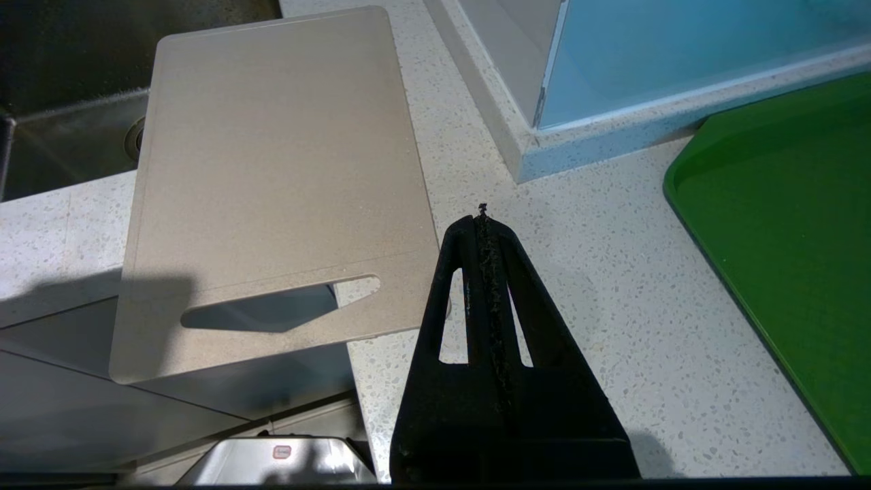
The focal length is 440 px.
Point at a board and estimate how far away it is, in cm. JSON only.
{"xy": [272, 184], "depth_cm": 38.6}
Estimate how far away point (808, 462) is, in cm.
27.9
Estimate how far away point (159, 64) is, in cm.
45.3
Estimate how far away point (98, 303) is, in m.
0.396
